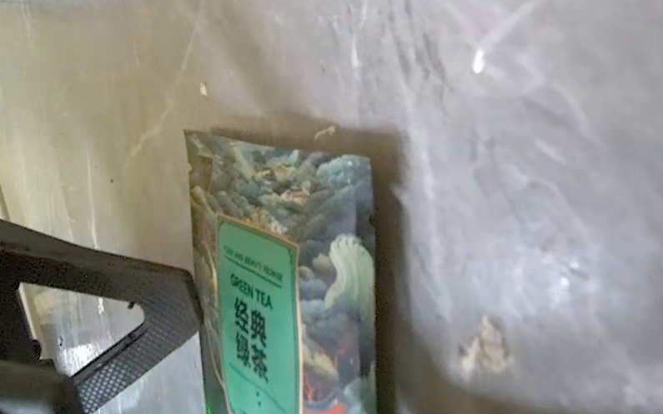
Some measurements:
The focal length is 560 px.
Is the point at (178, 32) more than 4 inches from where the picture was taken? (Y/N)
Y

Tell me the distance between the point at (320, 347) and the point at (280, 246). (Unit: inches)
Close to 0.8 inches.

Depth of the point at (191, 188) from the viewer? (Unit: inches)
Estimated at 6.0 inches.

